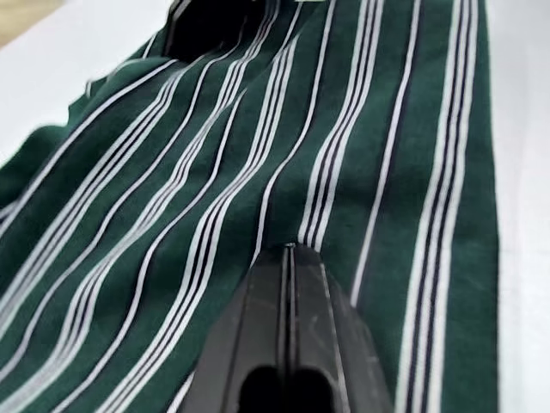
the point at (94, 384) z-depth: 99mm
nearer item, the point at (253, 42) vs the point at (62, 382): the point at (62, 382)
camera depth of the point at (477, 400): 73mm
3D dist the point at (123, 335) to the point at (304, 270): 79mm
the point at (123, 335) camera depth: 101mm
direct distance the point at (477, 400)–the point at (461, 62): 120mm
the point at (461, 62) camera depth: 104mm
